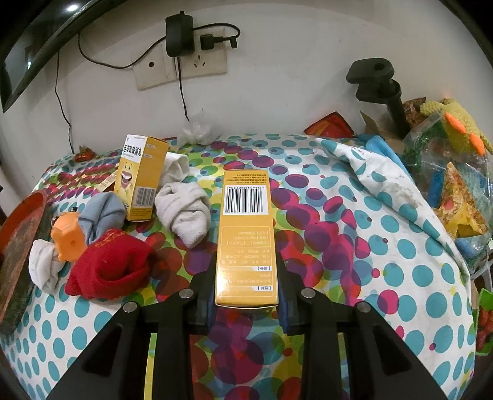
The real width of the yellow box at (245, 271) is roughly 2.9 centimetres.
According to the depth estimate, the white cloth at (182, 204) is 15.7 centimetres from the camera.
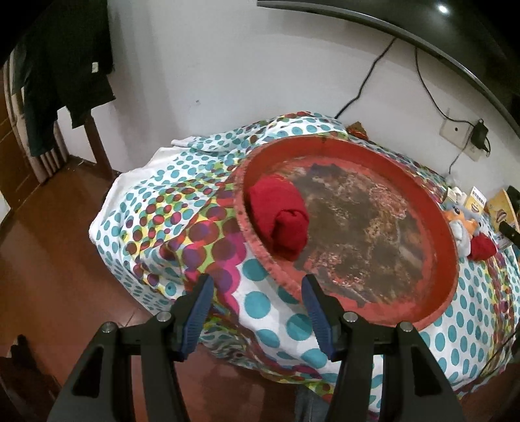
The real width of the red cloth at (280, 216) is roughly 4.7 centimetres.
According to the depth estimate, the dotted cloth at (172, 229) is 33.8 centimetres from the camera.
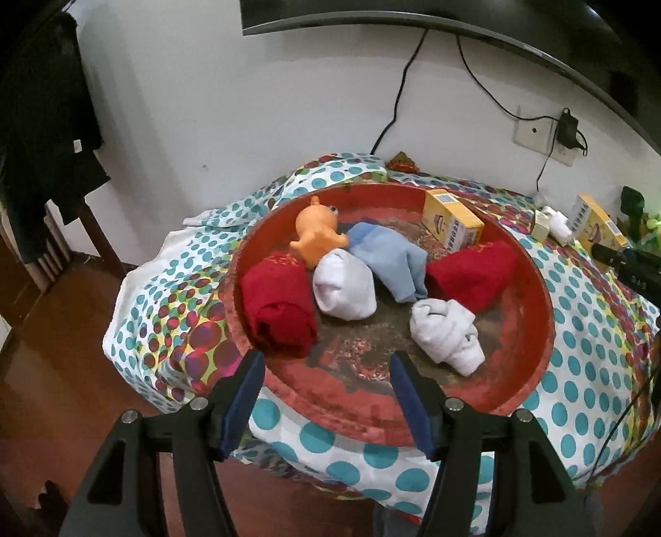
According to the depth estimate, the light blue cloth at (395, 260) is 20.9 centimetres from the camera.
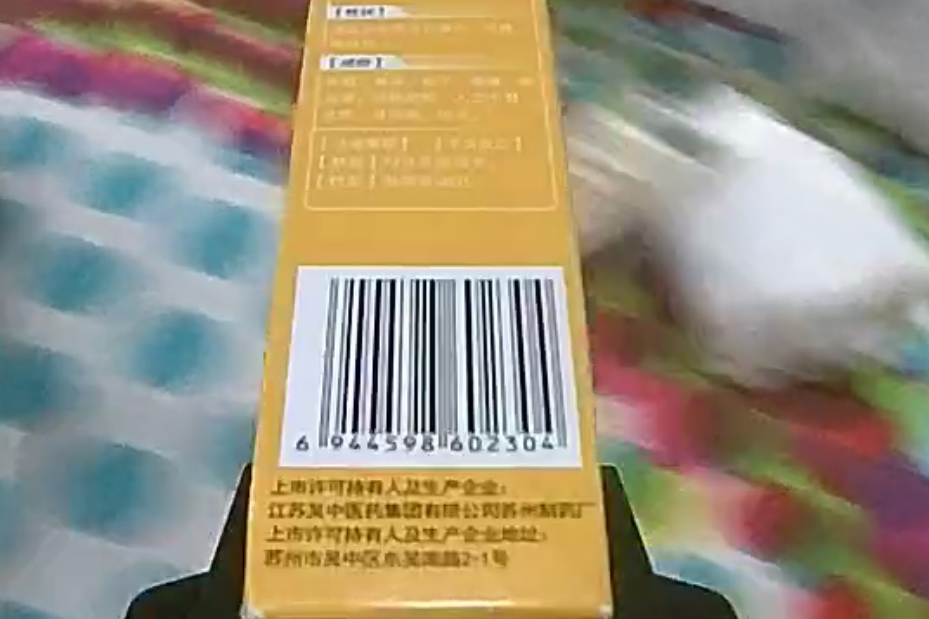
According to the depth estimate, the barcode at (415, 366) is 9.5 centimetres from the camera.
